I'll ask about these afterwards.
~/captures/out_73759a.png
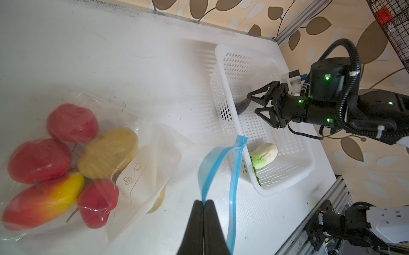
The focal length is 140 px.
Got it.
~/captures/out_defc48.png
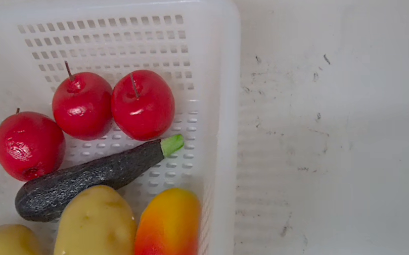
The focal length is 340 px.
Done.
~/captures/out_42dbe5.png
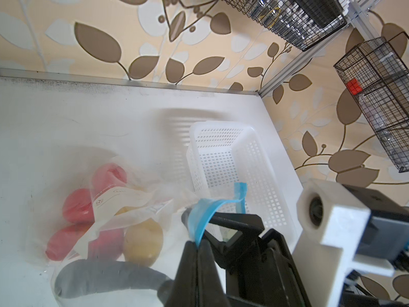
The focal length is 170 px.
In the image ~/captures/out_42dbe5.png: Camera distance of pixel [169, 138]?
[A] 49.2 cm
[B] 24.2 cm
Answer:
A
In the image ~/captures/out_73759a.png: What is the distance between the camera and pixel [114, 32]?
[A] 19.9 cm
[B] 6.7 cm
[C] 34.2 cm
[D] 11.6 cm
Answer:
C
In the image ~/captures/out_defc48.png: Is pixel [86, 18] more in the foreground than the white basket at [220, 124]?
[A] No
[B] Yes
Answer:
A
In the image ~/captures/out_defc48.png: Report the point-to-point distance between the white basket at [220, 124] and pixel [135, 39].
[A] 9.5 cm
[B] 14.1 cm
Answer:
B
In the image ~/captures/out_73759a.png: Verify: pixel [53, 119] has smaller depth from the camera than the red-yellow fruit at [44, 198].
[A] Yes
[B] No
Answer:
B
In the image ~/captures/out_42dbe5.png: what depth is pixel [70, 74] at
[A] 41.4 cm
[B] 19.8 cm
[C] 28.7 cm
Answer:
A
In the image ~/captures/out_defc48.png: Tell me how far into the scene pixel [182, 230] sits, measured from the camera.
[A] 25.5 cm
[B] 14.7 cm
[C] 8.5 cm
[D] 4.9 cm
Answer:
A
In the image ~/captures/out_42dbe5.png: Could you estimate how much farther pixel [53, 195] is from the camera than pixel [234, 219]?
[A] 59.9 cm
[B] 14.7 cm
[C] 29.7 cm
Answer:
B
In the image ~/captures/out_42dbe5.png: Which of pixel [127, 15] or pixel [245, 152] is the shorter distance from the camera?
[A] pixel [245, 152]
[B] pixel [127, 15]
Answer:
B
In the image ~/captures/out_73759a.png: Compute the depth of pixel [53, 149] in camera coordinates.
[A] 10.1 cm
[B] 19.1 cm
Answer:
B
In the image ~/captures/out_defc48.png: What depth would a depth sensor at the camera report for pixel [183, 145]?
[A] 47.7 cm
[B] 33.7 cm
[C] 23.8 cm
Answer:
B
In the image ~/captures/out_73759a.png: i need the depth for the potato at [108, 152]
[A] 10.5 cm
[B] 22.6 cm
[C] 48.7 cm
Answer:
B
